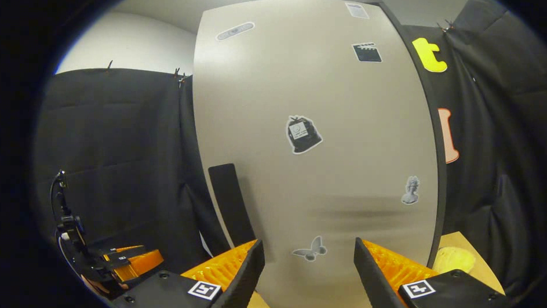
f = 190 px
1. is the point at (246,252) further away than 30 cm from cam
no
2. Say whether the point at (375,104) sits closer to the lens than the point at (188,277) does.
no
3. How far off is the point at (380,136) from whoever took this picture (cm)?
21.1 cm
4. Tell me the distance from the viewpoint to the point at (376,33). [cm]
19.3 cm
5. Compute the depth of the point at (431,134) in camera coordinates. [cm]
18.3 cm
